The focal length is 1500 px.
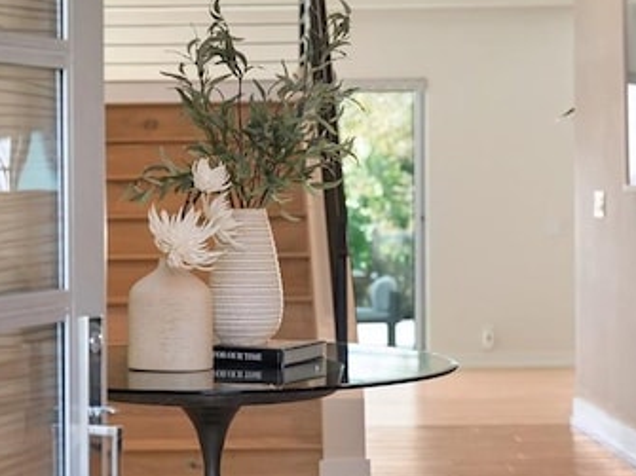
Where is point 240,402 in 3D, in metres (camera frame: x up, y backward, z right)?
(-0.31, -2.82, -0.15)

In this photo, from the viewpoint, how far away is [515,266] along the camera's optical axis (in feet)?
34.2

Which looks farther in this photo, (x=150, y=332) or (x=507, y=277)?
(x=507, y=277)

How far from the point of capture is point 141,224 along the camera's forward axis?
22.5ft

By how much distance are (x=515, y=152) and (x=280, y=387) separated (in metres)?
7.74

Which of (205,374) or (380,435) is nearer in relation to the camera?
(205,374)

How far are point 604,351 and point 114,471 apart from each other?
507 centimetres

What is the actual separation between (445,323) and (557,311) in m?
0.77

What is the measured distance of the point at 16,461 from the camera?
195 cm

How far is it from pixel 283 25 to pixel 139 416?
12.5 ft

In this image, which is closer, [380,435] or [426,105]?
[380,435]

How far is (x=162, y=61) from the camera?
951cm

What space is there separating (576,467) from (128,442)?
6.17 feet

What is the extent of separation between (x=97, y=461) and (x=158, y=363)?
0.98 m

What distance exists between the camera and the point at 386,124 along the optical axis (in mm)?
10512

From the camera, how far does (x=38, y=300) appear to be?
1.90 meters

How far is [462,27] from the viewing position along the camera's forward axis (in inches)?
409

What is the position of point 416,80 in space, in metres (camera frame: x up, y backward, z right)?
(1.08, -10.38, 0.68)

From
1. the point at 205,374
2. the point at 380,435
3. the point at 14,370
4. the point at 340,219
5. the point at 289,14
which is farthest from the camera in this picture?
the point at 289,14

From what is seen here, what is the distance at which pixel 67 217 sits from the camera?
6.38 ft

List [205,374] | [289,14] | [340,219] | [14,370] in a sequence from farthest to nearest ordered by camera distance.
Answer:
[289,14] → [340,219] → [205,374] → [14,370]

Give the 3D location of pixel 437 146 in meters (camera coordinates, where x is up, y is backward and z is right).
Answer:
(0.63, -10.40, 0.82)

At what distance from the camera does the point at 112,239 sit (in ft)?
22.2
